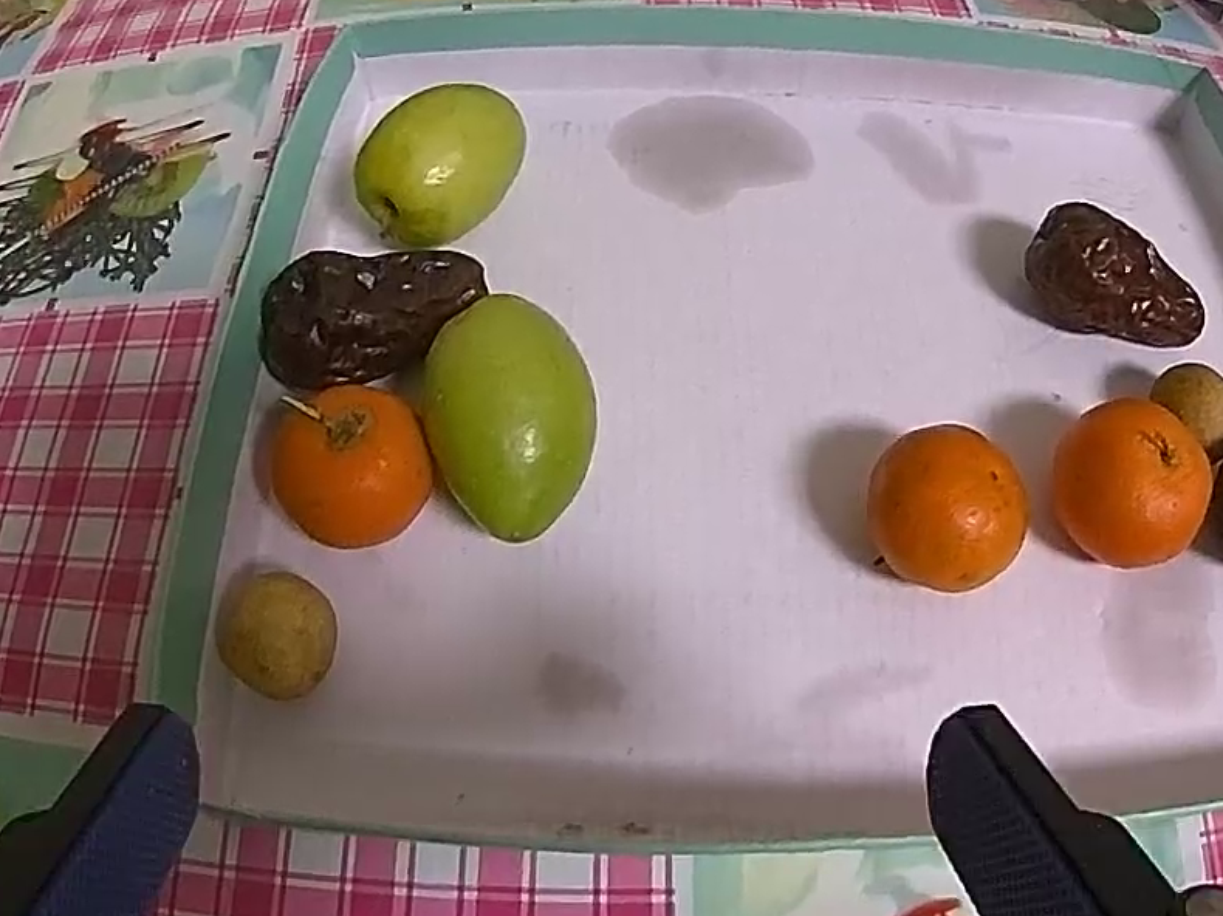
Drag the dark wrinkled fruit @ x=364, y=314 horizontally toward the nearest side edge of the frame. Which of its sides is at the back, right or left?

Right.

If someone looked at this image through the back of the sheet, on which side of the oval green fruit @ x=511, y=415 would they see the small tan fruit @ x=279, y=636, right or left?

Right.

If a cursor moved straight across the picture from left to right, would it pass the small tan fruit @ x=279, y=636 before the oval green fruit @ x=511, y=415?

Yes.

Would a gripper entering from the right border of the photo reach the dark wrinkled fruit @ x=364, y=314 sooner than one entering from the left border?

No.

